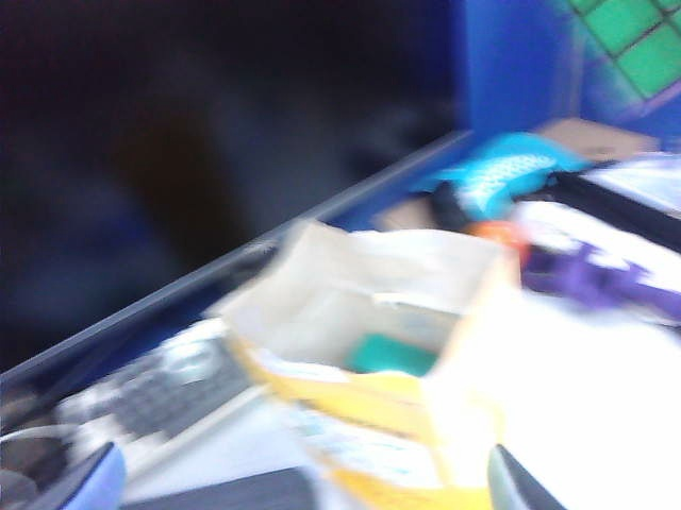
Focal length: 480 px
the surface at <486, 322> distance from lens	28.0 cm
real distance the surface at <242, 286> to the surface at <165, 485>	25.3 cm
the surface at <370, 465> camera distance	35.6 cm
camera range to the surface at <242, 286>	66.0 cm
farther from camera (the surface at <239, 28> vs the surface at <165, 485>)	The surface at <165, 485>
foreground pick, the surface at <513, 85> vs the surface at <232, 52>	The surface at <232, 52>
